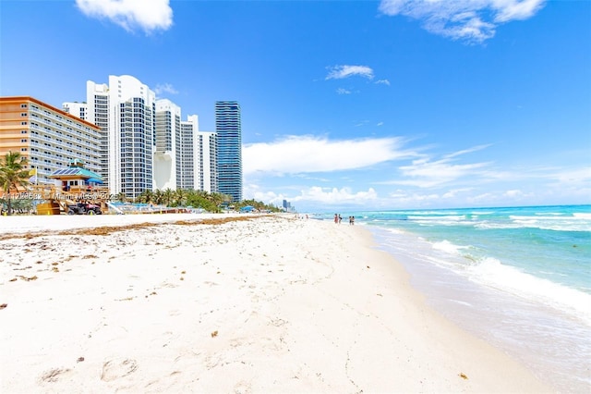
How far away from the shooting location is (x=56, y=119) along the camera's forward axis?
3022 inches

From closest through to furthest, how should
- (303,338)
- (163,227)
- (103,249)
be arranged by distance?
(303,338) < (103,249) < (163,227)

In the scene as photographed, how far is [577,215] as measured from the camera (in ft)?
193

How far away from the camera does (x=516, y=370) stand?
386cm

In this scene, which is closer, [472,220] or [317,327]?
[317,327]

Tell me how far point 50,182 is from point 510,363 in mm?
80361

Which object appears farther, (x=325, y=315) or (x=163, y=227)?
(x=163, y=227)

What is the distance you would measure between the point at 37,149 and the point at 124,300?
9181 cm

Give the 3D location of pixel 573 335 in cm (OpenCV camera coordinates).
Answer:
(494, 245, 500)

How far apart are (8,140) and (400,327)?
3824 inches

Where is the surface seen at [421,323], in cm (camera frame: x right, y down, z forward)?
(232, 232, 519)

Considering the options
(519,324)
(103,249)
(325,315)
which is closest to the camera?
(325,315)

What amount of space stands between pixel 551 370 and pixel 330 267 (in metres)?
5.19

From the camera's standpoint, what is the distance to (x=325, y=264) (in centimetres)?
874

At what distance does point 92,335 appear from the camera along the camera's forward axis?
317 centimetres

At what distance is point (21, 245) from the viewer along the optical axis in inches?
321

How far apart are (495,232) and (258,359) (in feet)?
96.0

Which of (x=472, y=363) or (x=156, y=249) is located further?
(x=156, y=249)

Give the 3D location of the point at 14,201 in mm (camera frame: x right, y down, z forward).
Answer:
(-40169, 594, 40312)

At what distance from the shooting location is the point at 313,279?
6621 mm

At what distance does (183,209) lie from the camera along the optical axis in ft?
224

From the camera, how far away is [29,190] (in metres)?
48.1

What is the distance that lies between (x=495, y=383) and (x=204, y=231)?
1509 cm
